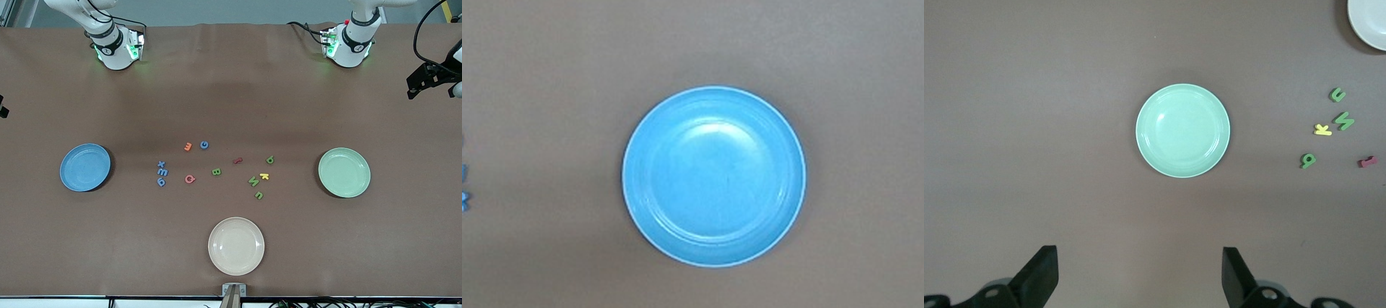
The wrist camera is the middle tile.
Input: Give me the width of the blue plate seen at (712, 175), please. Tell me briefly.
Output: Maybe 0.198 m.
